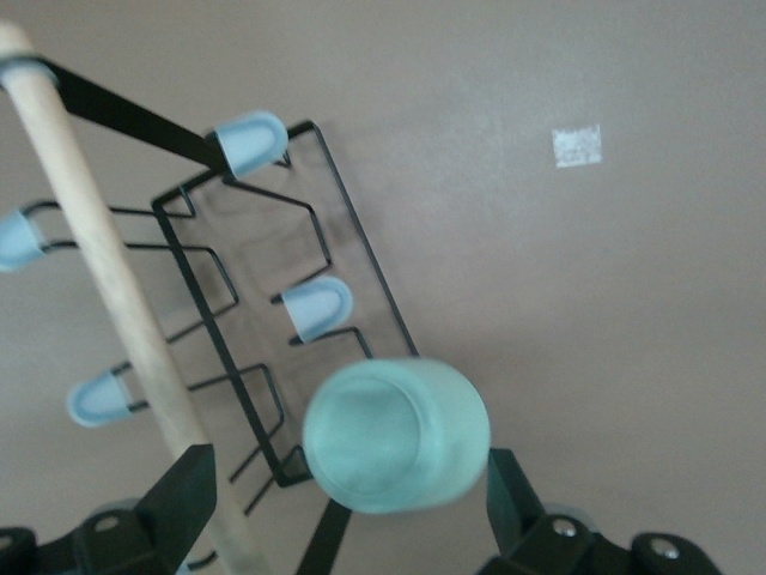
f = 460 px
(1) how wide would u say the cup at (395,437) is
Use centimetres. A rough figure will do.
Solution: 6 cm wide.
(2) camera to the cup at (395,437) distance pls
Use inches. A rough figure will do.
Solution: I'd say 8 in.
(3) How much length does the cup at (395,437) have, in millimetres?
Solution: Roughly 96 mm at its longest.
